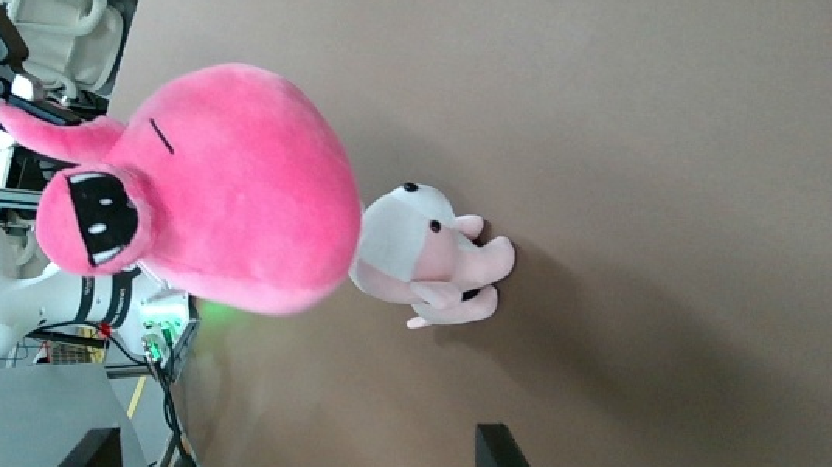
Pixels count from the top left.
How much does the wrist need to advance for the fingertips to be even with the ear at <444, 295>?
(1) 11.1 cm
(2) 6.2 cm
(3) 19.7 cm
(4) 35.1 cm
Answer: 4
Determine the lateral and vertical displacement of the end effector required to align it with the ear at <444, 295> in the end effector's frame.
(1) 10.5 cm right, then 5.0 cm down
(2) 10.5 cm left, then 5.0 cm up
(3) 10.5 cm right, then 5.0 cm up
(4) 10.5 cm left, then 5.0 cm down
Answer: 1
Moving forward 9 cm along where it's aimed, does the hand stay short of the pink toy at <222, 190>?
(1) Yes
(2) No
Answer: 2
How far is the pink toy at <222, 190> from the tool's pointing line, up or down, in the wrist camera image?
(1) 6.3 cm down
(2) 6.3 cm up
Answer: 2
